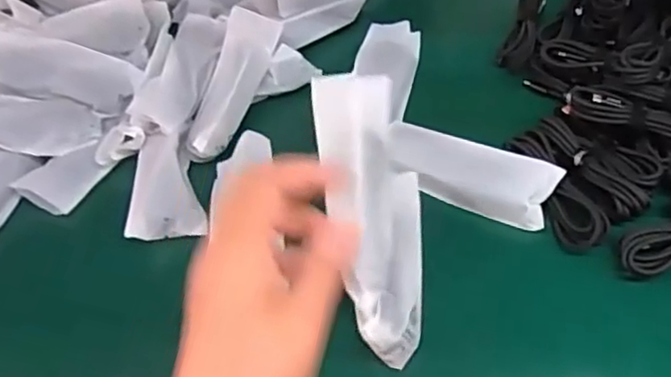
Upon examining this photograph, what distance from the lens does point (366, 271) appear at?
1.429 ft

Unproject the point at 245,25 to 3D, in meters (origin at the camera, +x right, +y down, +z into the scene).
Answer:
(-0.082, -0.154, 0.618)

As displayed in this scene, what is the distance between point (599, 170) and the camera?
47.6cm

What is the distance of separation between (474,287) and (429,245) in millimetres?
48

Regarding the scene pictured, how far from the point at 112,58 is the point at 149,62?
0.032 meters

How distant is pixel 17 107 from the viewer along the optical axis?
627 millimetres

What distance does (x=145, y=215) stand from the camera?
1.839ft

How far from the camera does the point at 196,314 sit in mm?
283

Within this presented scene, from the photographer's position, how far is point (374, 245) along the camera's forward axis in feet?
1.435

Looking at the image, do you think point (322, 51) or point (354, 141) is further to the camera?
point (322, 51)

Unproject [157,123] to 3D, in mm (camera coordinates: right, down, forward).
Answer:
(-151, -58, 590)

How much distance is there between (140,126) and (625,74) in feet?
1.347

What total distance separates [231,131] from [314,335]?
34.8cm

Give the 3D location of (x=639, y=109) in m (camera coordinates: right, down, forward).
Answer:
(0.239, -0.061, 0.476)

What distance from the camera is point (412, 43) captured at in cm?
62.8

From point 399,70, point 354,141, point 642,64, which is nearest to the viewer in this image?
point 354,141

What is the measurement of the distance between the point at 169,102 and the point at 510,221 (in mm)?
319

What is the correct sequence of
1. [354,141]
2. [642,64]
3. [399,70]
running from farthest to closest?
[399,70] > [642,64] > [354,141]

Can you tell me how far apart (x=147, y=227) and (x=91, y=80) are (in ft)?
0.544

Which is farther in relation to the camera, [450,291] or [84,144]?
[84,144]

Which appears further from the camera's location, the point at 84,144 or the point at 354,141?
the point at 84,144

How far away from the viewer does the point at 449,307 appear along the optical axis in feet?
1.675

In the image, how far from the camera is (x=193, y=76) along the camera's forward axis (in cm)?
61.9
